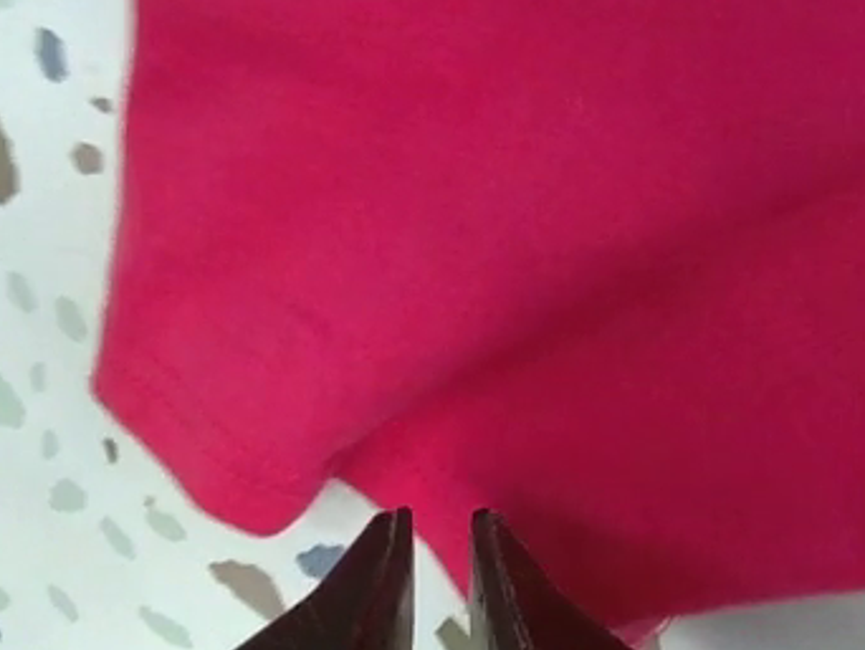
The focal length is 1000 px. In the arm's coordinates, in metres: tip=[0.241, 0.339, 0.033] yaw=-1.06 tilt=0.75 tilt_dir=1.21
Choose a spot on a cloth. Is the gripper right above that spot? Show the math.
Cloth: pixel (706, 185)
Spot straight below the gripper: (482, 505)
Gap right in the picture ≈ 0.033 m
Gap up in the picture ≈ 0.053 m
Picture right, in the arm's axes = (cos(yaw), sin(yaw)) = (cos(-1.06), sin(-1.06)) = (0.489, -0.872)
Picture up, in the arm's axes = (-sin(yaw), cos(yaw)) = (0.872, 0.489)
Move = gap right × picture right + gap up × picture up = 0.033 × (0.489, -0.872) + 0.053 × (0.872, 0.489) = (0.062, -0.003) m
New position = tip + move = (0.241, 0.339) + (0.062, -0.003) = (0.303, 0.336) m
Length of the move = √(0.062² + (-0.003)²) = 0.062 m
Lined up (within 0.02 m)? 0.062 ≥ 0.02, so no
